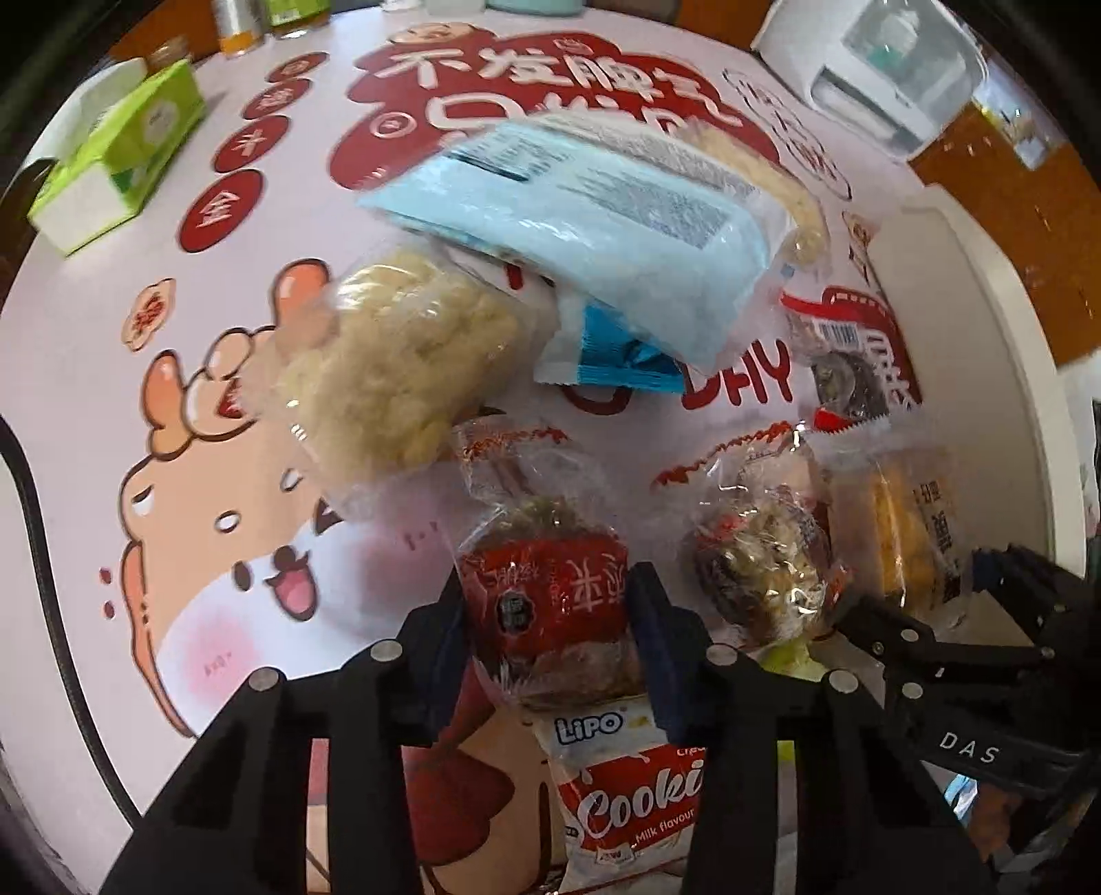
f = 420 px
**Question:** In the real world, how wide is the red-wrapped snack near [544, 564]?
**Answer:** I'd put it at 0.044 metres.

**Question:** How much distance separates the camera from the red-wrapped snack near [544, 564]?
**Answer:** 0.098 metres.

